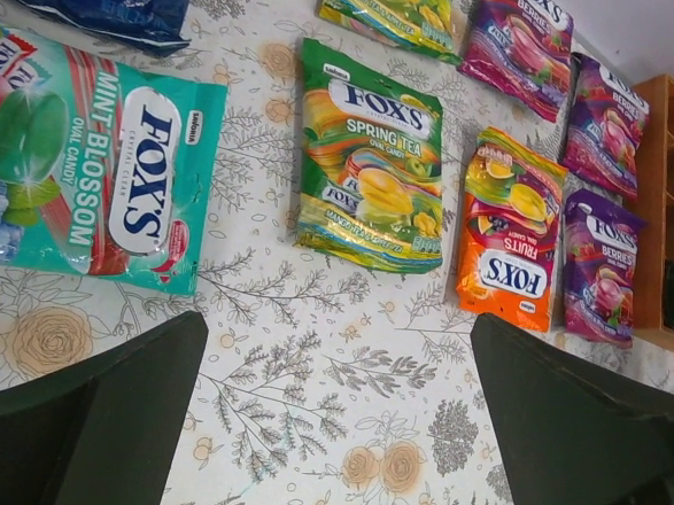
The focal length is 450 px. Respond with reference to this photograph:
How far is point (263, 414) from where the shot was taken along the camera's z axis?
29.6 cm

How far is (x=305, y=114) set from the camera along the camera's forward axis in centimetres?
32.5

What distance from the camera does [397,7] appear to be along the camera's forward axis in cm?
37.5

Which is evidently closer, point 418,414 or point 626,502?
point 626,502

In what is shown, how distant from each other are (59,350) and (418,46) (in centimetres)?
35.1

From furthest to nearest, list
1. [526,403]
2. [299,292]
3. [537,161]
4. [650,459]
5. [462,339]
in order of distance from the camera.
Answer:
[537,161] > [462,339] > [299,292] > [526,403] > [650,459]

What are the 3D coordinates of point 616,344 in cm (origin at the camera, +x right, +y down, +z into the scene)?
(32.2, 10.7, 50.0)

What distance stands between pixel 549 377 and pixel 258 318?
0.232 m

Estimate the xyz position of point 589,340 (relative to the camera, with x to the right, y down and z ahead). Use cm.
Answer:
(28.4, 9.9, 48.9)

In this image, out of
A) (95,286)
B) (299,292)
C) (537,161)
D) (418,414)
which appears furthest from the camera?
(537,161)

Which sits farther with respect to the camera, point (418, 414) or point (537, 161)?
point (537, 161)

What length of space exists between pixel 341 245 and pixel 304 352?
81mm

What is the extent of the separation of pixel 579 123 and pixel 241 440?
49.4 cm

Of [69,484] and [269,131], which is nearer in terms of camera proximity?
[69,484]

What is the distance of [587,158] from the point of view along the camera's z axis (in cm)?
50.9

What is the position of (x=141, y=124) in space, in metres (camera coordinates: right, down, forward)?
(-0.111, -0.073, 0.257)

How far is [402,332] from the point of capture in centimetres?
36.4

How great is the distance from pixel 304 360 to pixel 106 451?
9.14 inches

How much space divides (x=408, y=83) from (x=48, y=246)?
31.0 cm

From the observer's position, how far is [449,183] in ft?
1.356

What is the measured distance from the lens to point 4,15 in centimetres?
25.0

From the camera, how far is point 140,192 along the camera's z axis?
252 millimetres

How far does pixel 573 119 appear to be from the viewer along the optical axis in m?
0.519
